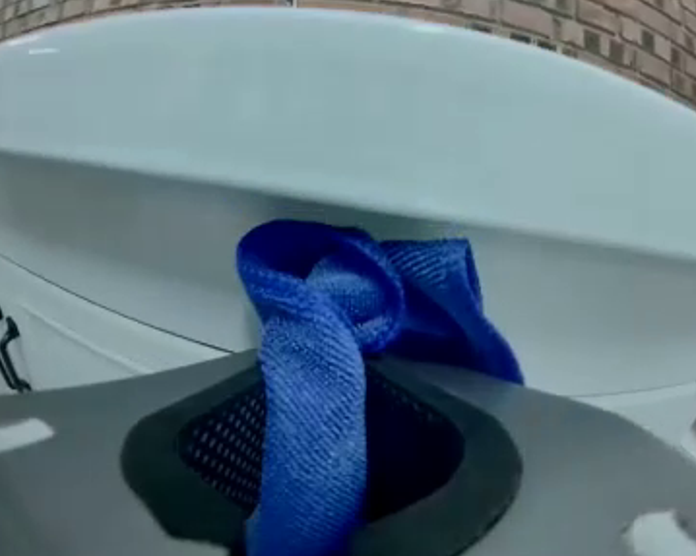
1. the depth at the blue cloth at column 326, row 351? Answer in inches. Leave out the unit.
3.5
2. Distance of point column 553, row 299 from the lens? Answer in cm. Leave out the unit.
11.7
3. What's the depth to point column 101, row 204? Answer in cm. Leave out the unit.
11.7
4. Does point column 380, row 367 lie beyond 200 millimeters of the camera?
no
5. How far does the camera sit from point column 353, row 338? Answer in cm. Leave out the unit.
9.3
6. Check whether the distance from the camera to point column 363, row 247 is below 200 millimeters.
yes
